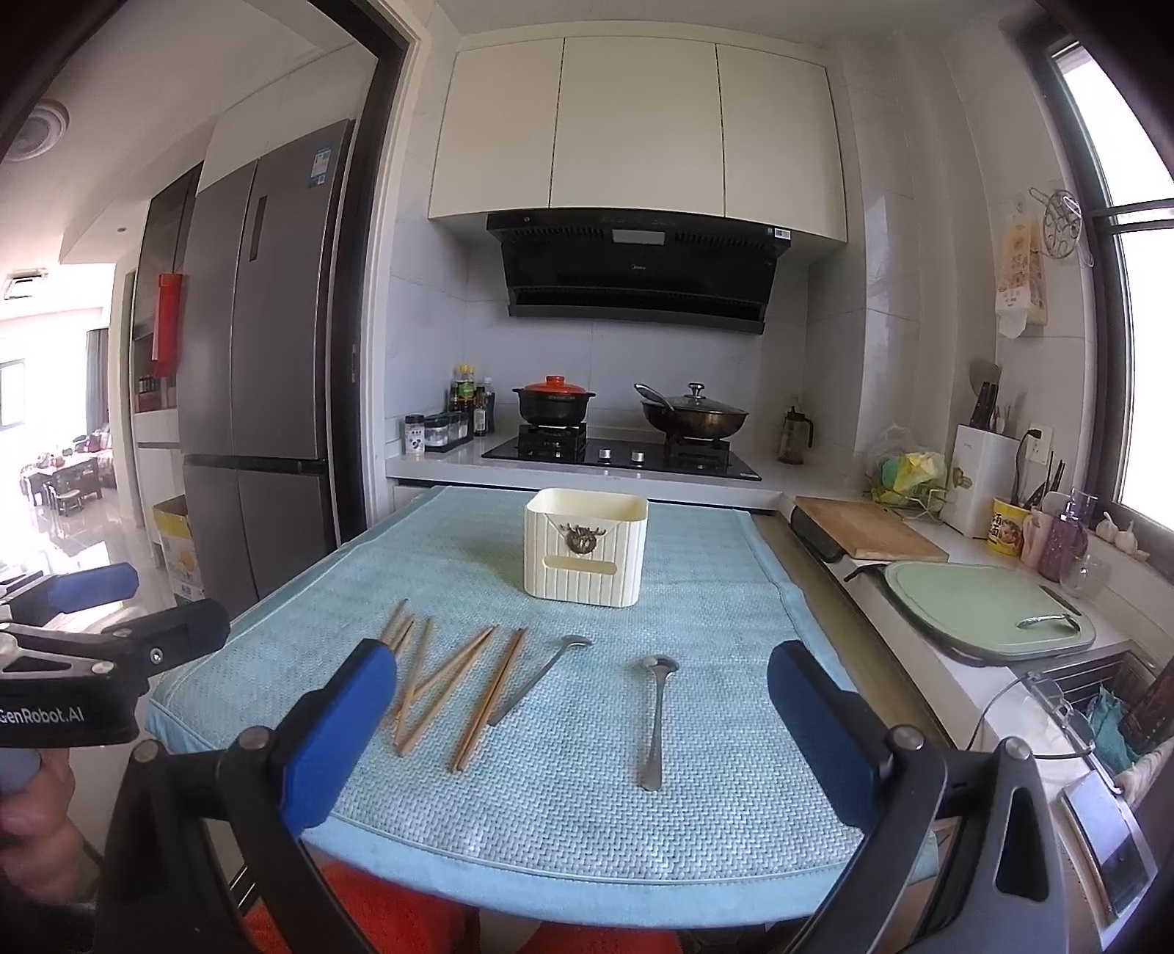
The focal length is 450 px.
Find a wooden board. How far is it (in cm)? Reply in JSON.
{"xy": [862, 528], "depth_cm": 71.4}
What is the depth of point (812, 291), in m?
1.32
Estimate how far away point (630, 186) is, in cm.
103.2
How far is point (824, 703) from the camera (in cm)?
8.0
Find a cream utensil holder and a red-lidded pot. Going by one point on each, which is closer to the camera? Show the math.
Cream utensil holder: at (585, 538), depth ≈ 58.2 cm
Red-lidded pot: at (552, 402), depth ≈ 129.2 cm
Depths: 58.2 < 129.2
Closer: cream utensil holder
